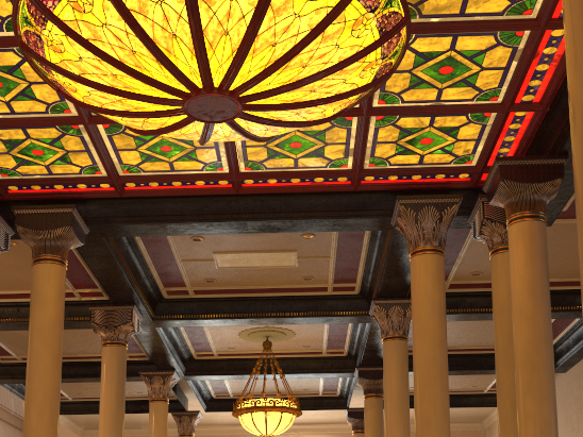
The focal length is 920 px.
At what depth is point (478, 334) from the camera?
15.9 m

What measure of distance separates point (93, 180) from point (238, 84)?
3226 millimetres

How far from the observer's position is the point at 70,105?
8.43 m

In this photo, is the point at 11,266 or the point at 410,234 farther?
the point at 11,266

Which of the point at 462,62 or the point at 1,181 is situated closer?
the point at 462,62

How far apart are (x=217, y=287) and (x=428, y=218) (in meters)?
4.43

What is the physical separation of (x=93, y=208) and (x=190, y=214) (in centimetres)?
107

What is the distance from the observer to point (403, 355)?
12678mm

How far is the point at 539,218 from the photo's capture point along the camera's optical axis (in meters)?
8.81

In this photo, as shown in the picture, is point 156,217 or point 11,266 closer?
point 156,217

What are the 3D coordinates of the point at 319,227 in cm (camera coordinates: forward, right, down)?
(1039, 31, 11)

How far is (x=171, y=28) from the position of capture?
6608mm

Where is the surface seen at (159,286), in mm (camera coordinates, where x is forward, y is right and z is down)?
(13139, -1862, 962)

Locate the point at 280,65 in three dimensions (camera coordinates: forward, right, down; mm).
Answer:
(6907, -97, -1058)

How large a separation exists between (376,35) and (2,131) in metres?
3.74

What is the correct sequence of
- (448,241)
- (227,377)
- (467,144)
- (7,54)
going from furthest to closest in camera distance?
(227,377)
(448,241)
(467,144)
(7,54)

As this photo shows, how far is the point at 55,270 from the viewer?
9.62 m

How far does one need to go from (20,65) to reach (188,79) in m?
1.69

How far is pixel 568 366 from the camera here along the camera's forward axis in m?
16.9

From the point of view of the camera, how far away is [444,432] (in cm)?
889

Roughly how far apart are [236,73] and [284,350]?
1029cm

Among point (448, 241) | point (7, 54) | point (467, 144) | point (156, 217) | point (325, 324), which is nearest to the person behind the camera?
point (7, 54)

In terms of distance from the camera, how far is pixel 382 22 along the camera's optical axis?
7.04 m
